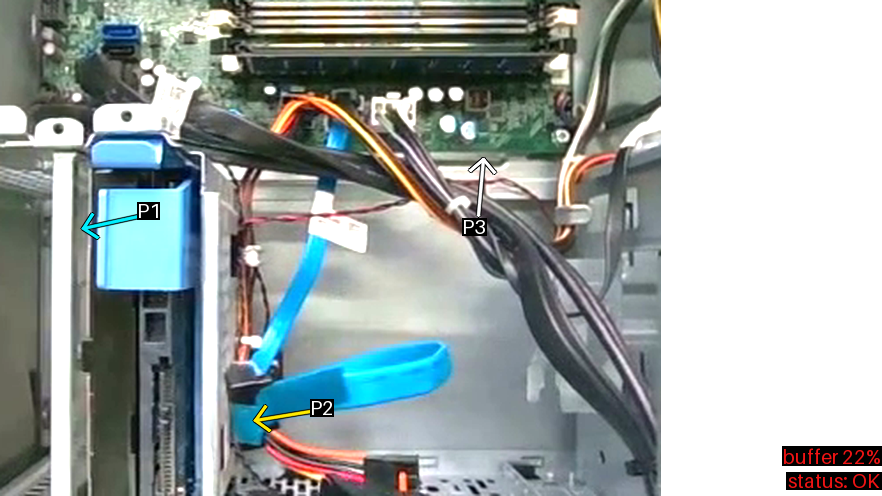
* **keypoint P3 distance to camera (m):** 0.331
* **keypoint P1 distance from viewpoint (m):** 0.188
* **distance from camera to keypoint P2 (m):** 0.240
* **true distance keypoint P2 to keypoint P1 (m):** 0.093
